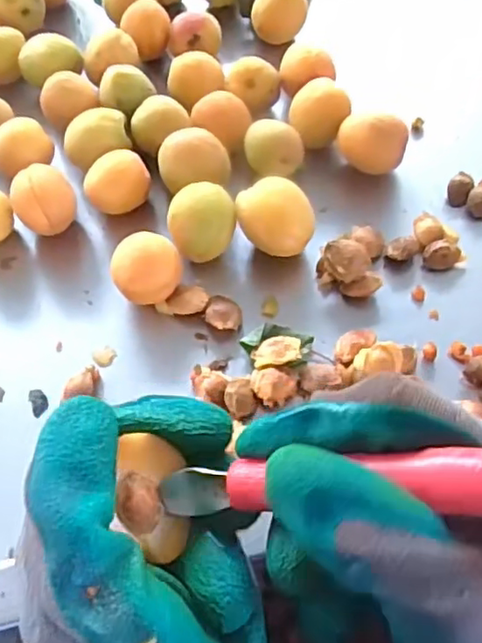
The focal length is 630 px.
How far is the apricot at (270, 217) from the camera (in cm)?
40.2
